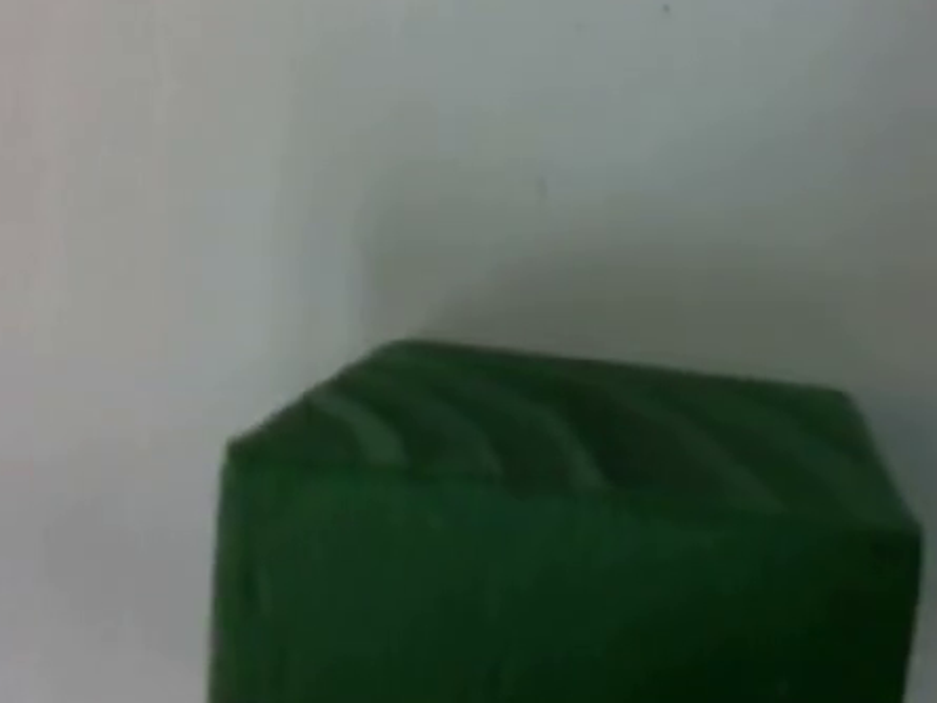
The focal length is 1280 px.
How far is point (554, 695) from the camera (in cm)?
8.9
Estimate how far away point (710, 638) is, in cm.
8.7
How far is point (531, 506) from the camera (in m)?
0.09
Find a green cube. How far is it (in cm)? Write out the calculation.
Location: (567, 588)
Opposite edges: (215, 586), (919, 586)
Apparent span = 919 - 215 = 704 px
Real span ≈ 4.8 cm
Distance from the camera = focal length × real span / apparent span = 1280 × 4.8 / 704 = 8.7 cm
